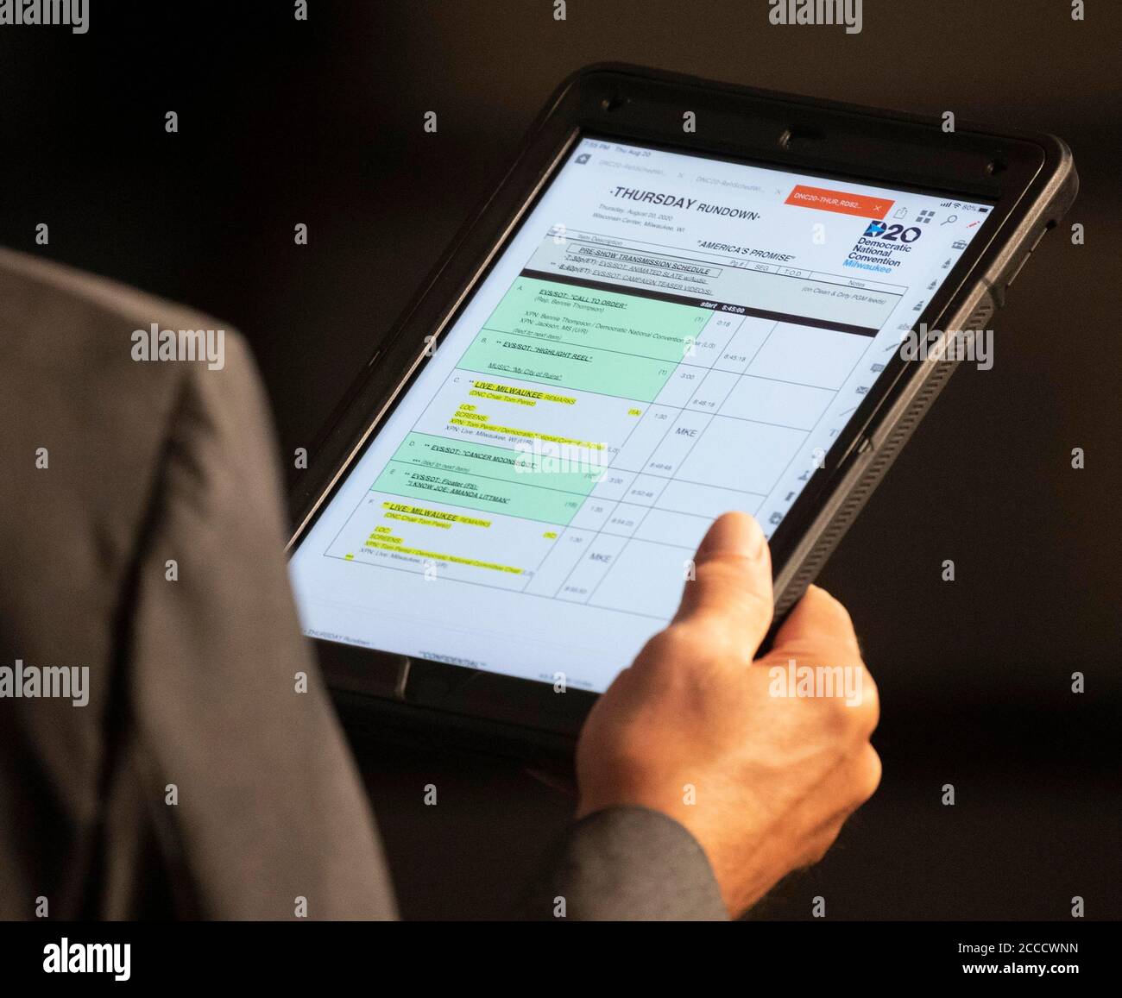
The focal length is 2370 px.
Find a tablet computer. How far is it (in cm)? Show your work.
Pixel: (647, 385)
Edges: (322, 660), (973, 127)
Apparent size = √((973 - 322)² + (660 - 127)²) = 841 px
Actual size ≈ 26.0 cm
Distance = focal length × actual size / apparent size = 2370 × 26.0 / 841 = 73.3 cm
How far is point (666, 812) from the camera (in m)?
0.628
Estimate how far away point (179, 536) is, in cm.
46.1
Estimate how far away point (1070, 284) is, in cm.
93.2
